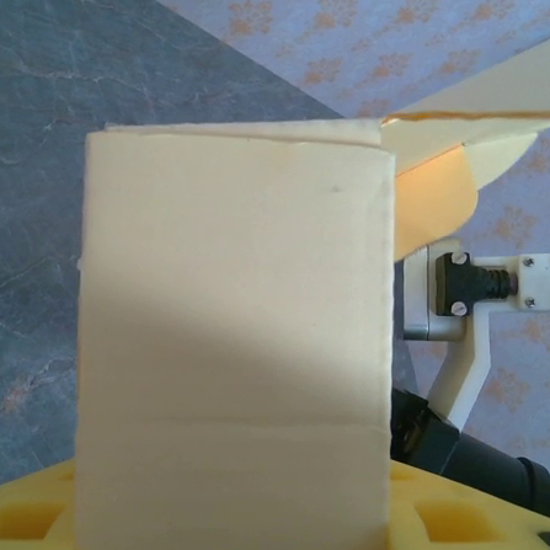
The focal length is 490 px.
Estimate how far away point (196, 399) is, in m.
0.060
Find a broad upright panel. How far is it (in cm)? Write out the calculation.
Pixel: (233, 369)
Edges: (79, 355), (390, 355)
Size in the image = 390 - 79 = 311 px
Real size: about 3.9 cm
Distance = focal length * real size / size in the image = 490 * 3.9 / 311 = 6.1 cm
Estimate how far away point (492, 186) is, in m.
0.664
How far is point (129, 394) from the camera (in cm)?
6.0
